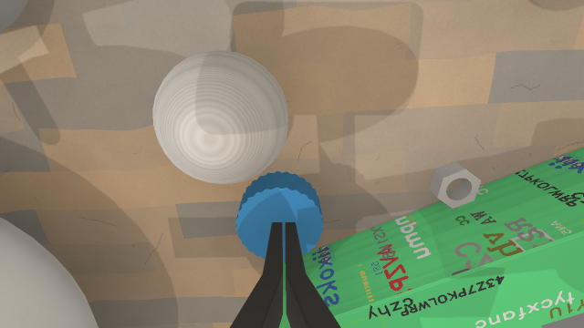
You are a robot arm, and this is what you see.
For the fingertips to be even with pixel (66, 197), the arm must advance 2.4 cm.
In tool coordinates, the vertical delta from the gripper's pointing axis to the cap at (279, 206) is 1.2 cm up.
The straight-line distance between the gripper tips and the ball at (221, 117) is 6.0 cm.
Measured at the fingertips, my distance to the nut at (461, 191) is 8.0 cm.
